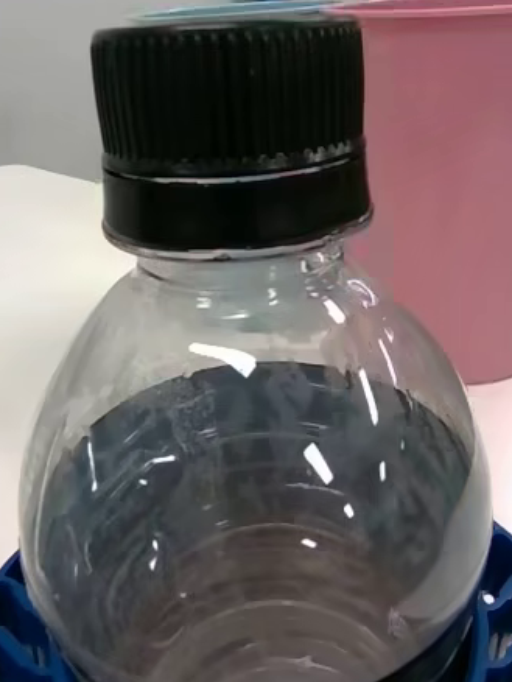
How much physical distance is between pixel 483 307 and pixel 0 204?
65.0cm

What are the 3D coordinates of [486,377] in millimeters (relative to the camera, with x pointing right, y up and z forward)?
(147, -23, 389)

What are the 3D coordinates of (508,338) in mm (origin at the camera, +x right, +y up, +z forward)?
(156, 2, 376)

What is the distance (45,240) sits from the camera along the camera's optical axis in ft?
2.182

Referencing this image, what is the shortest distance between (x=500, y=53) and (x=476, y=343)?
0.550 feet

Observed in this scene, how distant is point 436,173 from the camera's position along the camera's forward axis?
0.323m

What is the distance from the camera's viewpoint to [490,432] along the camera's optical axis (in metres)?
0.352

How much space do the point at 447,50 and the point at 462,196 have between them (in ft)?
0.252

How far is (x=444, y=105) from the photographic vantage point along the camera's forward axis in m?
0.302

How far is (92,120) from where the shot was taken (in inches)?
64.59

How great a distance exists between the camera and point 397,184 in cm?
33.8

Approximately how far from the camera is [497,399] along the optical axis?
0.378 metres

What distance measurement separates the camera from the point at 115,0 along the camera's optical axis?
61.80 inches

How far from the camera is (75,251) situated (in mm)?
633

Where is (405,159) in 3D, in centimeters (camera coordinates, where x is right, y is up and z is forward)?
(8.1, 9.9, 32.7)

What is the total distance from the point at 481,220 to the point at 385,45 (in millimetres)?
106
